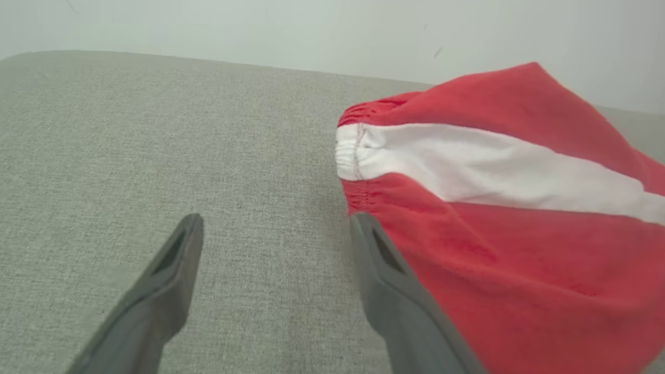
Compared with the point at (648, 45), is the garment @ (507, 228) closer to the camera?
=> yes
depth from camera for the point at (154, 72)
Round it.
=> approximately 36 centimetres
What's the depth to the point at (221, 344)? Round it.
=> approximately 15 centimetres
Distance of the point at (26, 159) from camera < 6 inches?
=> no
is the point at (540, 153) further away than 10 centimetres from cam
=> yes
